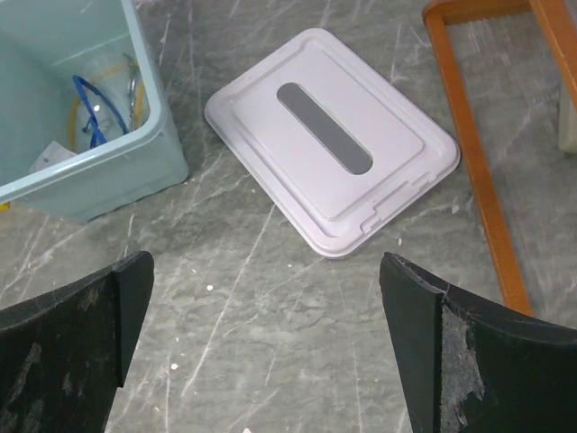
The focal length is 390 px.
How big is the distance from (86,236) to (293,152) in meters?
0.29

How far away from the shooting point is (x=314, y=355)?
1.377 feet

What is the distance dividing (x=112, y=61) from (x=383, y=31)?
1.341 feet

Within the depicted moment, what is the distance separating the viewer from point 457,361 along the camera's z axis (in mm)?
85

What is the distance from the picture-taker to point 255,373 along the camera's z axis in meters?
0.42

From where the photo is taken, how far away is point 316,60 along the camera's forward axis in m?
0.54

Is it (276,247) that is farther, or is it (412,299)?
(276,247)

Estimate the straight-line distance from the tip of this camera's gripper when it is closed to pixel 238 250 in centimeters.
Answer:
32.8

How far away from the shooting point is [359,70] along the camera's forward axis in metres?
0.52

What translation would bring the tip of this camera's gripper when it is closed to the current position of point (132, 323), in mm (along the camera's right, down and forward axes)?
(-43, 18, -20)

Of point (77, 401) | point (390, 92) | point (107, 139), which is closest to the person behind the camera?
point (77, 401)

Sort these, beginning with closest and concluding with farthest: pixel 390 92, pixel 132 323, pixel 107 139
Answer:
pixel 132 323, pixel 390 92, pixel 107 139

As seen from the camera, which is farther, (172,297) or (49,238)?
(49,238)

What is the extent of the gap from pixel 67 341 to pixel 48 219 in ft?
1.70

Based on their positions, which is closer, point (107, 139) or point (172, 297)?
point (172, 297)

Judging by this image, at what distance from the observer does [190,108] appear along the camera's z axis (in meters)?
0.56

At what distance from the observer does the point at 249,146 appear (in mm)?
502

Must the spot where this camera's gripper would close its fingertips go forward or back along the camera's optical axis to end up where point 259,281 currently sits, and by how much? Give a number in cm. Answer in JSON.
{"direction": "forward", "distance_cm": 30.7}

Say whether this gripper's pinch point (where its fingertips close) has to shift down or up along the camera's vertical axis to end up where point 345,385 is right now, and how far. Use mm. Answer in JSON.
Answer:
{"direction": "down", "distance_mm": 157}

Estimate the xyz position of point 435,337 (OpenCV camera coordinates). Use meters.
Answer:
(0.036, 0.030, 0.097)

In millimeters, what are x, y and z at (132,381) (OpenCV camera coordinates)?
(-176, 186, 436)

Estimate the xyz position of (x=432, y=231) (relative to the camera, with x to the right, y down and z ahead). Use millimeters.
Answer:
(164, 17, 449)

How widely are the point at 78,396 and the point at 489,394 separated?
9.2cm

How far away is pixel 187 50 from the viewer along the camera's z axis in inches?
23.47

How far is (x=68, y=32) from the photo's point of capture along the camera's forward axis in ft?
1.74

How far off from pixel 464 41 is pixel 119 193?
494 millimetres

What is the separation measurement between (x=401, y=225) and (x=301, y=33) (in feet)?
1.02
